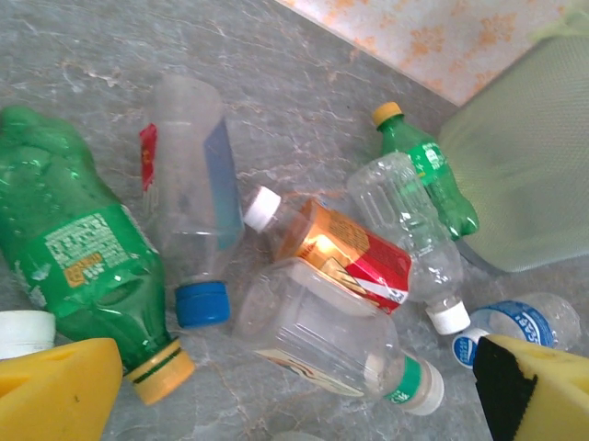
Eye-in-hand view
1. Which direction, right or left, gets the green-banded cap at (x=422, y=388) over to the green bottle at (x=78, y=262)?
left
2. Going sideways, which direction moves the gripper away from the red-labelled bottle at (x=345, y=253): right or left?
left
3. Tell me whether the green bottle at (x=78, y=262) has to head closer to the camera or farther from the camera to reach the red-labelled bottle at (x=345, y=253).
farther
4. Answer farther or closer: relative to the camera, which way must the green bottle at (x=78, y=262) move to reach the green-banded cap at (x=422, y=388)?
farther
5. Ignoring left and right, is the green-banded cap at (x=422, y=388) up or down from the green bottle at (x=78, y=262) in the picture?
down
6. Assuming the red-labelled bottle at (x=345, y=253) stays put, should the green-banded cap at (x=422, y=388) be carried down or up in the picture to reach it?
up
